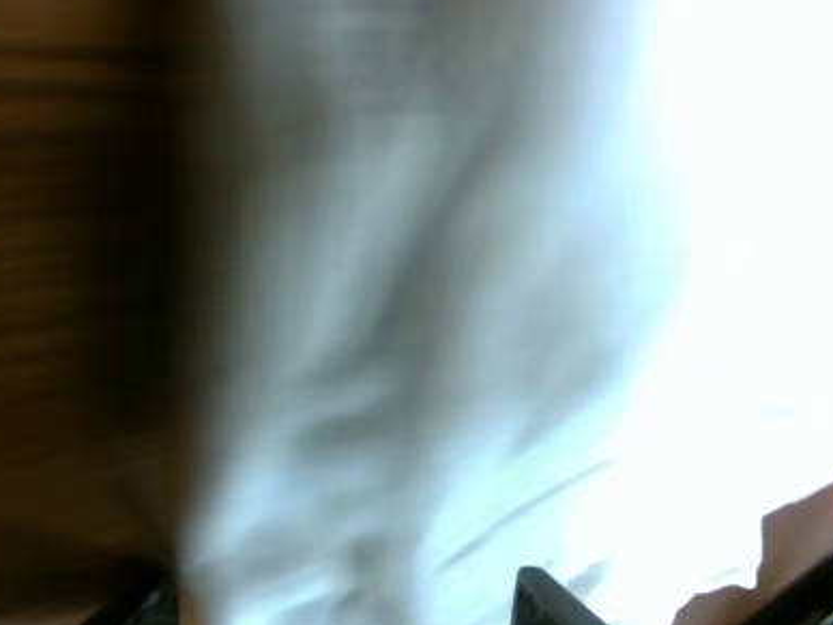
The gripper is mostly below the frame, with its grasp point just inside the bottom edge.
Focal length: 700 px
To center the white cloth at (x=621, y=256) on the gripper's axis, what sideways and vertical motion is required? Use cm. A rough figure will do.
Shift it 4 cm right and 4 cm up.
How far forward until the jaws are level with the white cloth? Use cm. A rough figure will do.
Roughly 4 cm.
